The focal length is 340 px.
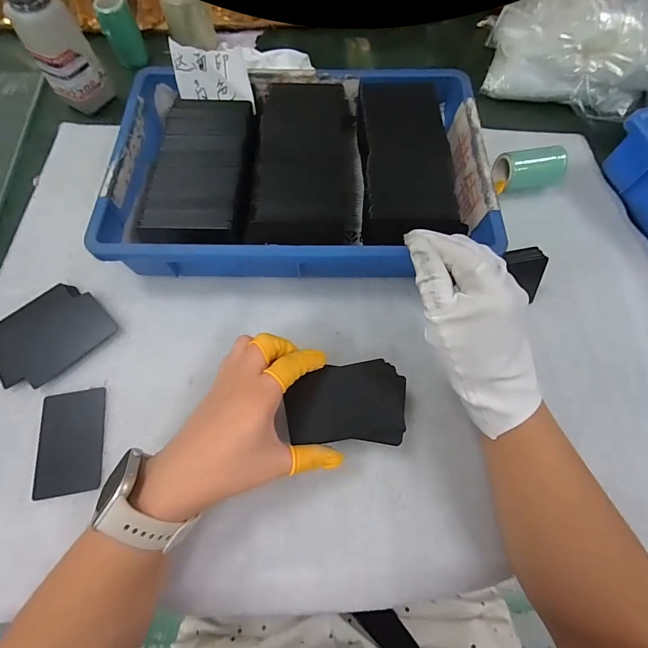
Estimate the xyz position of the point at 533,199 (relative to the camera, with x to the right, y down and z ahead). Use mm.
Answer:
(240, -143, 386)

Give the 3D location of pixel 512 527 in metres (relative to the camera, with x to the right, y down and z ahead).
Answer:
(0.143, 0.154, 0.255)

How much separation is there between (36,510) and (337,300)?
309 mm

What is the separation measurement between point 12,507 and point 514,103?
691mm

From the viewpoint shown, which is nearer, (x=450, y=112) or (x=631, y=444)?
(x=631, y=444)

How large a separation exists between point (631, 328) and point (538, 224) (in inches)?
5.42

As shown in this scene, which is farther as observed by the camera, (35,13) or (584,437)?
(35,13)

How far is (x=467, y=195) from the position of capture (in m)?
0.347

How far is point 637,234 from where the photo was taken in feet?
1.152

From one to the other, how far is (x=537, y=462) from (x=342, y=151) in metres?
0.377

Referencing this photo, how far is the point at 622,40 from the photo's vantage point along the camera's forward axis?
0.371 m

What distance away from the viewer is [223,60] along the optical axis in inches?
13.83

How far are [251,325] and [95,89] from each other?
1.202ft

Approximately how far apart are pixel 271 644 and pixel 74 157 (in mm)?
579

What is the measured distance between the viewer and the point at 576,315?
1.111 feet

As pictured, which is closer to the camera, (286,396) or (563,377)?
(286,396)

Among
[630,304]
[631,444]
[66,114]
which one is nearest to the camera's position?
[631,444]

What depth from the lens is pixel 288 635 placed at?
1.093ft

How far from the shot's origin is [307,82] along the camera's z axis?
37.7 centimetres

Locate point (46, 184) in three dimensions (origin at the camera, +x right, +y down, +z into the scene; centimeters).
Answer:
(-32.2, -16.2, 39.1)

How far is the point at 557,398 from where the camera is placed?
1.042ft

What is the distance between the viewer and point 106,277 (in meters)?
0.350

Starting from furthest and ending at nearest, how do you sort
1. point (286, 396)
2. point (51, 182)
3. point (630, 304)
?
1. point (51, 182)
2. point (630, 304)
3. point (286, 396)
